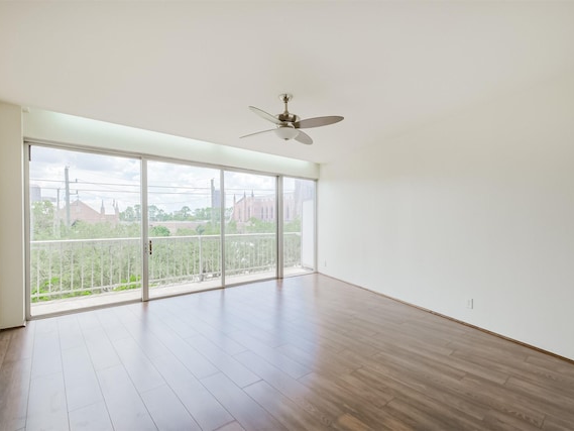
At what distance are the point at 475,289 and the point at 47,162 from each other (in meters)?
5.56

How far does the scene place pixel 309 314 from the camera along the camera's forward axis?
3693 mm

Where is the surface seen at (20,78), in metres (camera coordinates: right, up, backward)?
(-2.36, 1.22, -2.52)

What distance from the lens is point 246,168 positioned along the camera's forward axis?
17.1 feet

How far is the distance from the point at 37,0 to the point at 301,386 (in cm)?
302

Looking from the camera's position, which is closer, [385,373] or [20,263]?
[385,373]

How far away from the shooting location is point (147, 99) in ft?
9.63

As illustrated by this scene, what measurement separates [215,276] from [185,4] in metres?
4.43

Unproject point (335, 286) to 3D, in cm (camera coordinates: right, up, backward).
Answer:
(88, -129, -517)

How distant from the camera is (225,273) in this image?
521 cm

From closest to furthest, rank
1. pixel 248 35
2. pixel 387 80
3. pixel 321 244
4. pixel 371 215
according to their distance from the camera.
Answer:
pixel 248 35 < pixel 387 80 < pixel 371 215 < pixel 321 244

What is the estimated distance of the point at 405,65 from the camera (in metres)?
2.33

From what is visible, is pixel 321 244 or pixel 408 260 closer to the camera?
pixel 408 260

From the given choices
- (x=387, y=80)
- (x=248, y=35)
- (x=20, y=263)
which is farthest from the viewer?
(x=20, y=263)

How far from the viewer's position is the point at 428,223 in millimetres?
3894

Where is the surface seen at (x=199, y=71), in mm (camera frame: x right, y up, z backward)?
(-745, 1226, -2413)

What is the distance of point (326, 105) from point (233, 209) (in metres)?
2.84

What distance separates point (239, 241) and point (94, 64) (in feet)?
12.4

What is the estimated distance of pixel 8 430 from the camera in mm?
1669

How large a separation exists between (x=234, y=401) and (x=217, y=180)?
12.1 ft

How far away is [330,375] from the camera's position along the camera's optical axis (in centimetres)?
227

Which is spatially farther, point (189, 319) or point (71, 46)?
point (189, 319)

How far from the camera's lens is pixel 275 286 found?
5.12 meters
